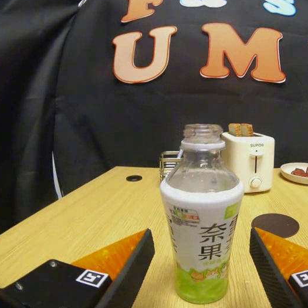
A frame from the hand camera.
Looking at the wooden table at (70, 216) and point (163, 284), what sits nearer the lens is point (163, 284).
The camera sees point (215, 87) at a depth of 649 mm.
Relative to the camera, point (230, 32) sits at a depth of 583 mm.
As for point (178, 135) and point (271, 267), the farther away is point (178, 135).
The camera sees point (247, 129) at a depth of 431 mm.
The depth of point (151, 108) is 737 mm.
